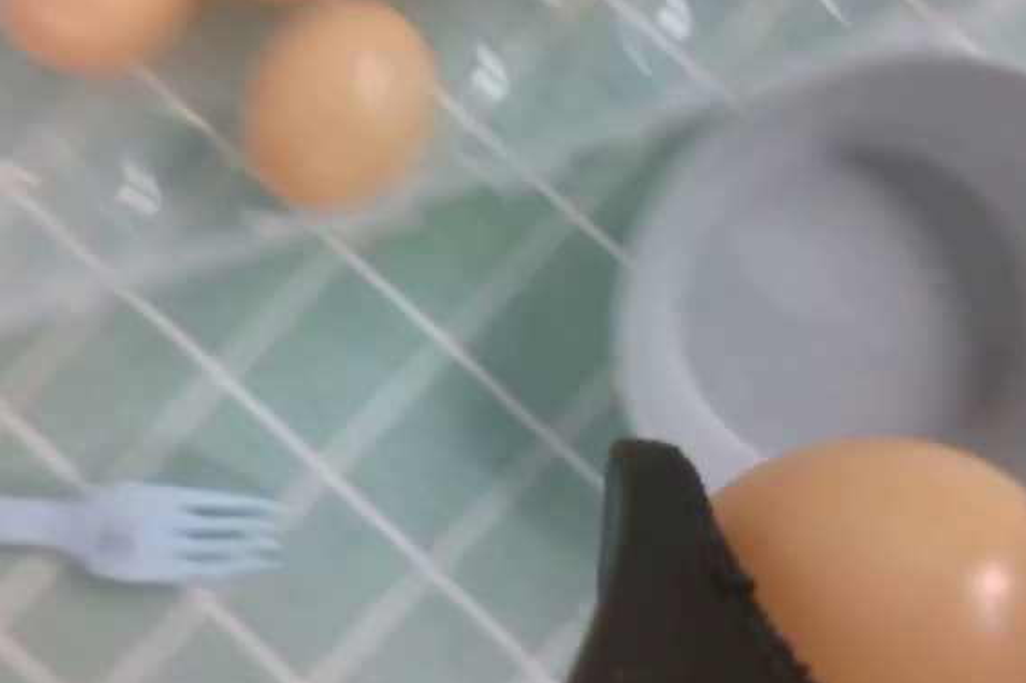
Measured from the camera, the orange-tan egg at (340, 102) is 24.8cm away.
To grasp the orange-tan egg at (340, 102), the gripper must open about 4.4cm.
